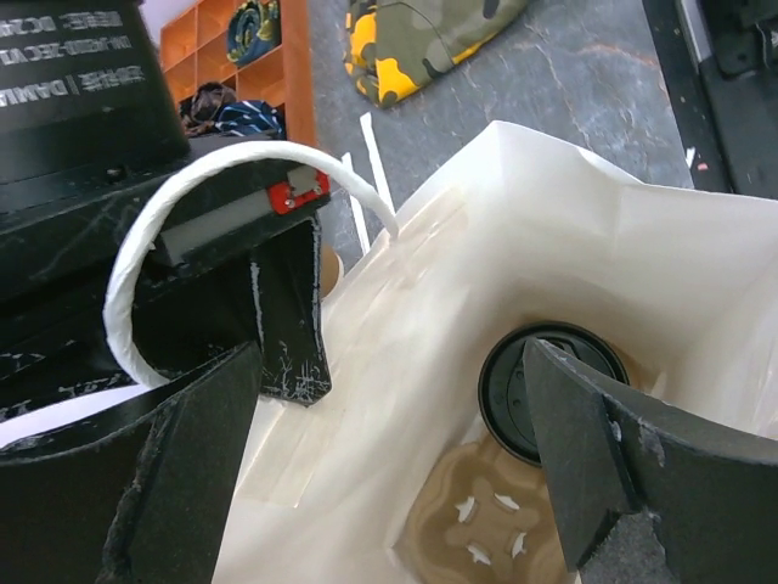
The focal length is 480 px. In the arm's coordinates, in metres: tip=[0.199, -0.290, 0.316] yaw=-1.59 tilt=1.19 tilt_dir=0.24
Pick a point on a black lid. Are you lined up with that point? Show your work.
Black lid: at (501, 386)
Spot straight below the gripper: (586, 385)
Offset right in the picture ≈ -0.024 m
Offset up in the picture ≈ -0.004 m
Picture right, in the arm's axes = (cos(yaw), sin(yaw)) = (cos(-1.59), sin(-1.59)) = (-0.019, -1.000)
Picture up, in the arm's axes = (-sin(yaw), cos(yaw)) = (1.000, -0.019)
Move = offset right × picture right + offset up × picture up = -0.024 × (-0.019, -1.000) + (-0.004) × (1.000, -0.019) = (-0.004, 0.024) m
Goal = tip + move = (0.199, -0.290) + (-0.004, 0.024) = (0.195, -0.266) m
Length of the move = √((-0.004)² + 0.024²) = 0.024 m
Lined up (within 0.02 m)? 0.024 ≥ 0.02, so no
